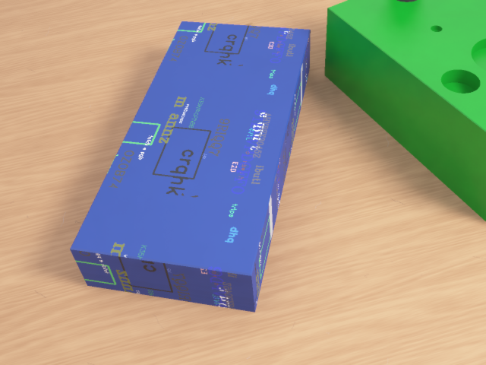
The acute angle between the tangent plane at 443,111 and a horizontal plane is 90 degrees.
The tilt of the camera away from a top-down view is 42 degrees.
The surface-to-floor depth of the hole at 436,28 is 0.3 centimeters.
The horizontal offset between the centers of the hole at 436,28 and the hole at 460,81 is 5.8 centimeters.
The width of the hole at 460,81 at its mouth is 2.4 centimeters.
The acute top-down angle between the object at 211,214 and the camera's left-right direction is 78 degrees.
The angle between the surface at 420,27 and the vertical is 90 degrees.
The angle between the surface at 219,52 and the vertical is 90 degrees.
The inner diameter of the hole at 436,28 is 0.8 centimeters.
